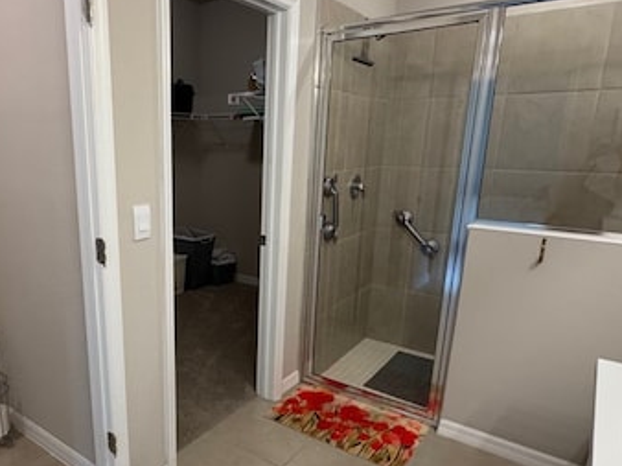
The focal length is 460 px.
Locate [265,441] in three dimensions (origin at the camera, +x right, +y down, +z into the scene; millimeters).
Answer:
(-238, 1024, 2208)

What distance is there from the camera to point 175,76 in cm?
454

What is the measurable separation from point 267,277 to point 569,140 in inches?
60.5

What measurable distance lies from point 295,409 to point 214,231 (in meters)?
2.72

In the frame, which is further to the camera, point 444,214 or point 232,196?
point 232,196

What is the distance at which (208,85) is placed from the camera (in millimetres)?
4626

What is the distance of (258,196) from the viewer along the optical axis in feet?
14.9

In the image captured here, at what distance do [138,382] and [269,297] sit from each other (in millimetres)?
944

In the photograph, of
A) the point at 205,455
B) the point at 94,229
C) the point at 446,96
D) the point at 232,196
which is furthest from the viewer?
the point at 232,196

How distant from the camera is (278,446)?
2180 mm

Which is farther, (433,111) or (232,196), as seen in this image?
(232,196)

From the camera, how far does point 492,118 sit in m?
2.38

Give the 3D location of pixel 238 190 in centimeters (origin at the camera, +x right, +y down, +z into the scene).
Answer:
(-78, -41, 464)

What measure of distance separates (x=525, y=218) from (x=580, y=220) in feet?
0.67

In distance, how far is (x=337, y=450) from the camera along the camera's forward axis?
2209mm

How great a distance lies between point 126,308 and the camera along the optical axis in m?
1.55

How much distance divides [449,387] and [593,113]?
1432mm

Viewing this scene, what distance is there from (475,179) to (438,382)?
1008mm

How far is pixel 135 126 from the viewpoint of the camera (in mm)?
1508

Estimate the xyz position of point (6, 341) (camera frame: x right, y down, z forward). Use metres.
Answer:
(-1.47, 0.52, 1.94)

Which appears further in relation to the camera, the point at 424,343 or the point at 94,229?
the point at 424,343

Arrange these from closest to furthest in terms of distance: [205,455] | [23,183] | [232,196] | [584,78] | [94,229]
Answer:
[94,229] < [23,183] < [205,455] < [584,78] < [232,196]

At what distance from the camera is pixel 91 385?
1.57 metres
